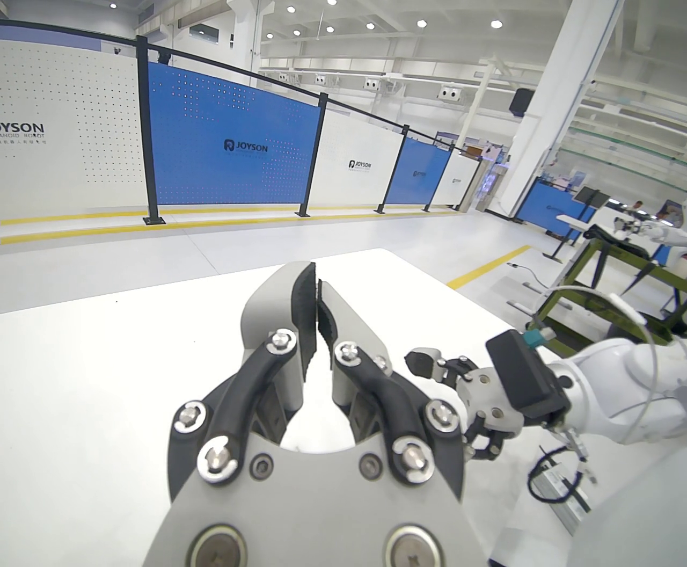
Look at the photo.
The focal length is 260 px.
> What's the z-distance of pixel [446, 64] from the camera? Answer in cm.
About 496.4 cm.
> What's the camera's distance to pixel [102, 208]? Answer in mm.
Looks like 1748 mm.
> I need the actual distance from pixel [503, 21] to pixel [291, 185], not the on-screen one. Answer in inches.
The distance is about 206.2 in.
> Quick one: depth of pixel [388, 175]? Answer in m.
Maybe 3.508 m.
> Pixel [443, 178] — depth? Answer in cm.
Somewhere near 432.2 cm.
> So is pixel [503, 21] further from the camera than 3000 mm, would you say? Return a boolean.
true
